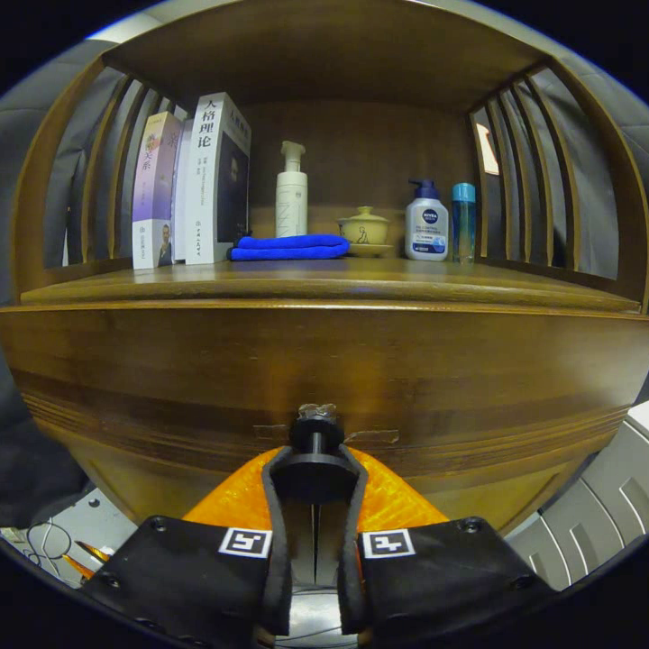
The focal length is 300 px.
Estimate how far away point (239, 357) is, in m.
0.154
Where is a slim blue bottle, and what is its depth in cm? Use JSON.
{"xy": [463, 219], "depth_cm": 36.9}
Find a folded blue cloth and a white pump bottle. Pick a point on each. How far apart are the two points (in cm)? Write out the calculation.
Folded blue cloth: pixel (290, 247), depth ≈ 33.0 cm
White pump bottle: pixel (291, 191), depth ≈ 35.4 cm
Gap across the image ≈ 10.6 cm
Depth gap = 35.4 - 33.0 = 2.4 cm
Total distance = √(gap across the image² + depth gap²) = √(10.6² + 2.4²) = 10.9 cm
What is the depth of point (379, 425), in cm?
16.5
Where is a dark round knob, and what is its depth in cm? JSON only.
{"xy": [316, 437], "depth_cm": 14.5}
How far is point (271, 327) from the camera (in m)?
0.148
